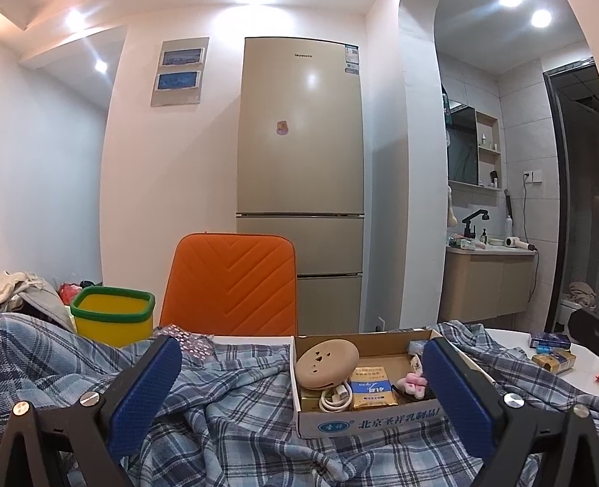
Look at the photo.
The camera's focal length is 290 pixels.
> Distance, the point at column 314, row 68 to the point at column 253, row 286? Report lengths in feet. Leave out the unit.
3.1
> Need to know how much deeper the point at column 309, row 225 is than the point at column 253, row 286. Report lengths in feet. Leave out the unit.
1.4
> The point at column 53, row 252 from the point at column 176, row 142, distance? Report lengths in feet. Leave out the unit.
6.9
